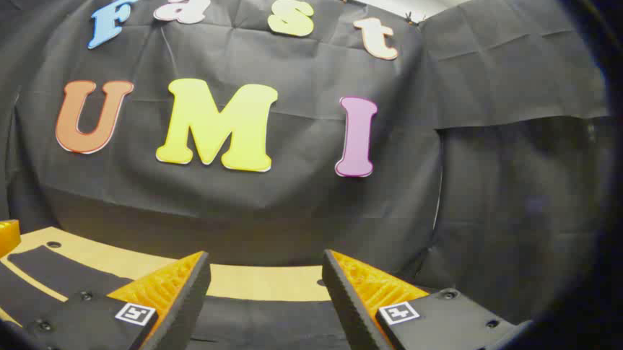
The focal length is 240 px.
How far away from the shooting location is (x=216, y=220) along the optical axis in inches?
26.79

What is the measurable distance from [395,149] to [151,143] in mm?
940

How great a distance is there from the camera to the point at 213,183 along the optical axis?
2.199 ft

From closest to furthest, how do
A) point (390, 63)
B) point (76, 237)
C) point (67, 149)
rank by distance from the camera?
1. point (67, 149)
2. point (76, 237)
3. point (390, 63)

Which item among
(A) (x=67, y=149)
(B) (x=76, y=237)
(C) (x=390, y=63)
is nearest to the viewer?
(A) (x=67, y=149)

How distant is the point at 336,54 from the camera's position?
0.89m

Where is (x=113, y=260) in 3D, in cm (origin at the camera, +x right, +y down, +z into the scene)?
(-59.9, 33.1, 48.4)

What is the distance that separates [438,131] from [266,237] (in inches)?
38.70

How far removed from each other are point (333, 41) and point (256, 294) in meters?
1.14

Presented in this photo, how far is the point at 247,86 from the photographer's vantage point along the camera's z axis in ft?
2.33

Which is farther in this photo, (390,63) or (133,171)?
(390,63)

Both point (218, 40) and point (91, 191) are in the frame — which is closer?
point (91, 191)

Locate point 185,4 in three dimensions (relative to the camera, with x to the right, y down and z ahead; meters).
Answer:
(-0.479, -0.814, 0.604)

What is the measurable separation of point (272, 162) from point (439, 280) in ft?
3.31

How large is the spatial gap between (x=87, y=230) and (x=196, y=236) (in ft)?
1.34

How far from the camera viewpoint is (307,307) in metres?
0.49

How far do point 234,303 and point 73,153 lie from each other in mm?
718

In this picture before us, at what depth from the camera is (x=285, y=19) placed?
0.80 m

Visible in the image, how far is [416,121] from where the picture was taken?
100.3 centimetres

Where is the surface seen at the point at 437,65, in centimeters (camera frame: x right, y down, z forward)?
(72.8, -64.4, 100.2)

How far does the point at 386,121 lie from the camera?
929 millimetres

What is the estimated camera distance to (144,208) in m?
0.59

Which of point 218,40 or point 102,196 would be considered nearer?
point 102,196
